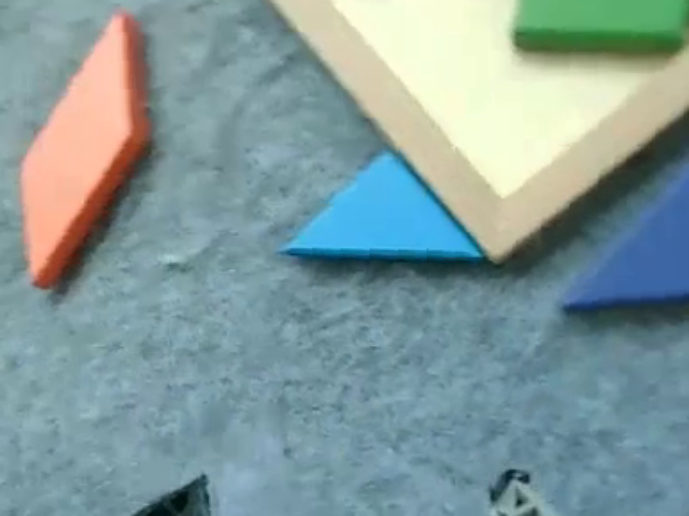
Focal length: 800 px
d(the orange parallelogram located at <86, 147>, the light blue triangle located at <388, 220>) = 87 millimetres
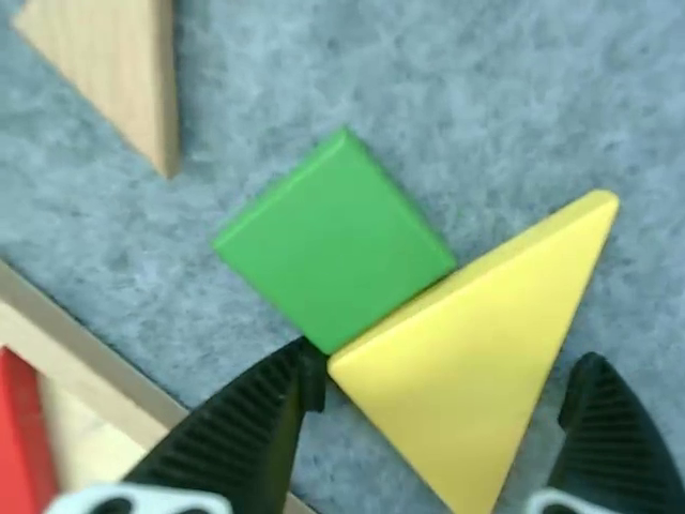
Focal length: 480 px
d(the yellow triangle located at <470, 343>, the green square located at <331, 240>) = 36 millimetres
